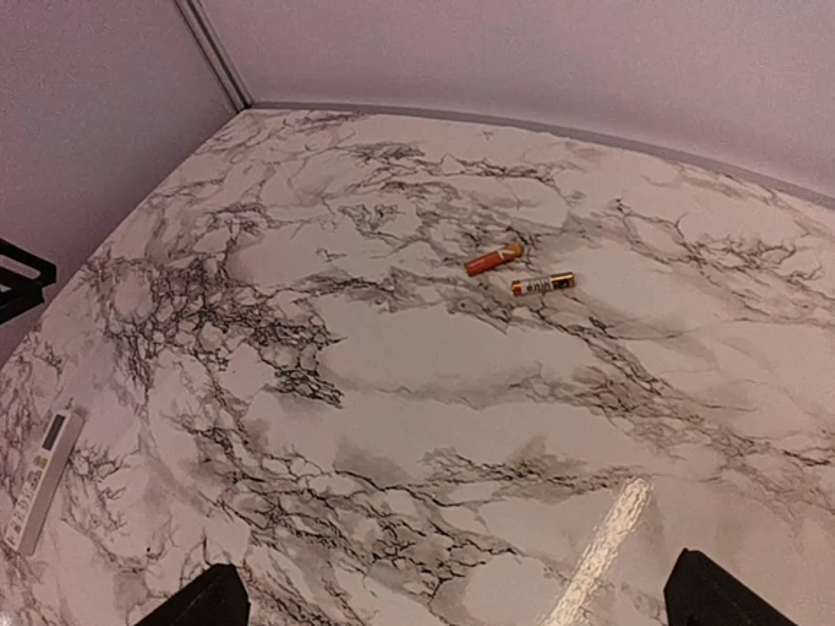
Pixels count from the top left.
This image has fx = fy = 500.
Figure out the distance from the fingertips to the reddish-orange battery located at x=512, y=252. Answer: Distance is 293 mm.
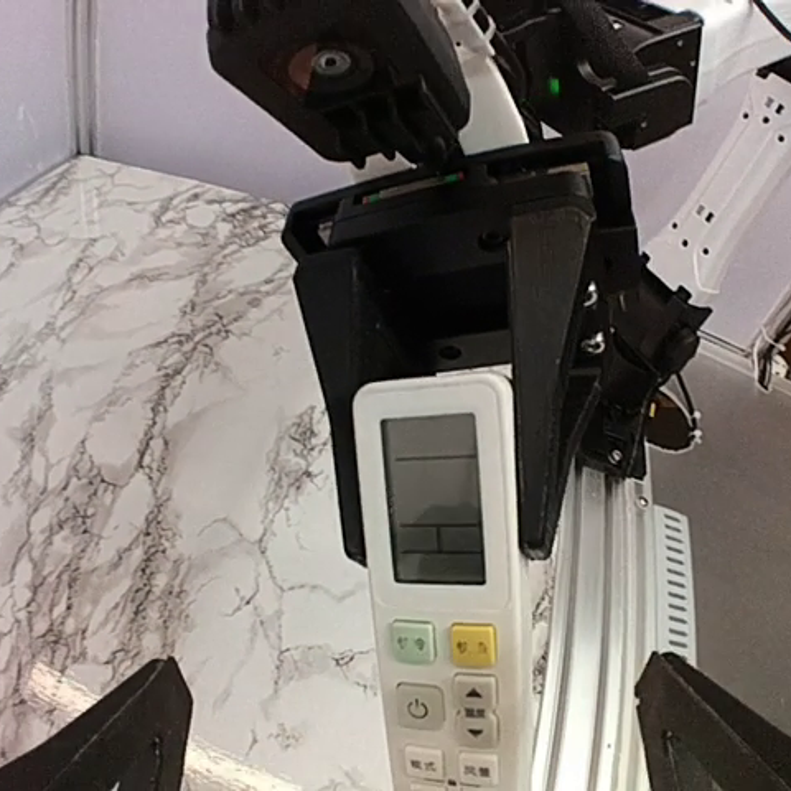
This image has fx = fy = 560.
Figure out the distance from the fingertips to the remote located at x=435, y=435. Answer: Distance is 53 mm.
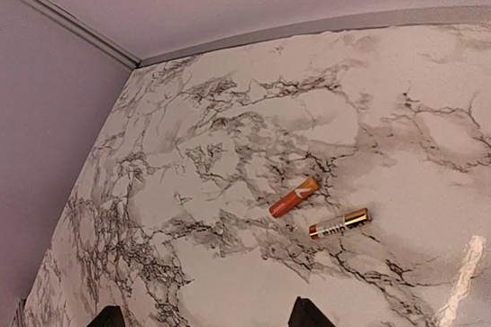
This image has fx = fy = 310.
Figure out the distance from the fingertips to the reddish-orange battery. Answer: Distance is 149 mm.
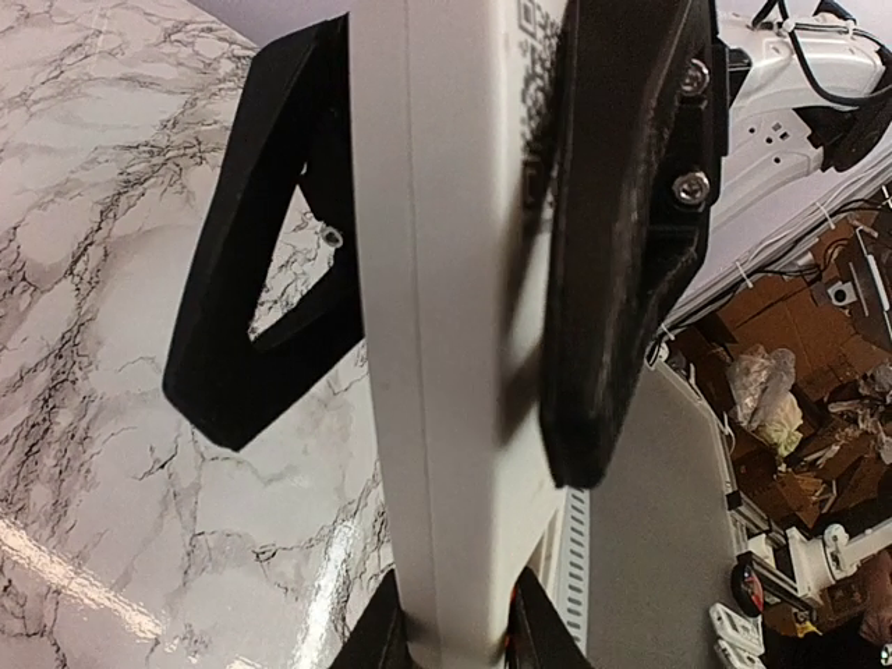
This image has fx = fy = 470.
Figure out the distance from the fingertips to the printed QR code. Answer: Distance is 101 mm.
